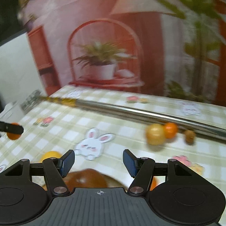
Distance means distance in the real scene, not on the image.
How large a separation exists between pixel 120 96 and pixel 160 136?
0.824ft

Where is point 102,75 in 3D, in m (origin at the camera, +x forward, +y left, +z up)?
(0.683, 0.056, 0.203)

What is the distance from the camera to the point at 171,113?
34.9 centimetres

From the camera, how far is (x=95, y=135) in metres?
0.319

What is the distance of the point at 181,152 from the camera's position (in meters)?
0.239

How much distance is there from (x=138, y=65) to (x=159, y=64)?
0.104 meters

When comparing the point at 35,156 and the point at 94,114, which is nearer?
the point at 35,156

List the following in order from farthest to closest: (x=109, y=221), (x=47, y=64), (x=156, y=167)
(x=47, y=64), (x=156, y=167), (x=109, y=221)

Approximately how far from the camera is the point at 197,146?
9.53 inches

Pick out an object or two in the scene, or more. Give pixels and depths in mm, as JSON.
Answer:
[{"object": "red apple", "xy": [85, 178], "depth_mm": 159}, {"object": "orange", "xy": [171, 129], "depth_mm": 262}, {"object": "metal pole", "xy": [139, 112], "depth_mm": 330}, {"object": "small brown fruit", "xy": [189, 136], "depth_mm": 246}, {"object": "yellow round fruit", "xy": [155, 136], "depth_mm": 248}]

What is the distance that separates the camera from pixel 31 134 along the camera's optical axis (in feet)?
1.135

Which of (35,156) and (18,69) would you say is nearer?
(35,156)

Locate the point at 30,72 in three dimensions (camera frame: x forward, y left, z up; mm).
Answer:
(1098, 828, 436)

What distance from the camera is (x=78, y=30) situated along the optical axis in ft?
1.827

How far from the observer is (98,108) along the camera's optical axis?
388 millimetres

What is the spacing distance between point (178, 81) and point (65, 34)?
0.634m

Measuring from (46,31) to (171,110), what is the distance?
0.778m

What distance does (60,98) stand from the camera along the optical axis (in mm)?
475
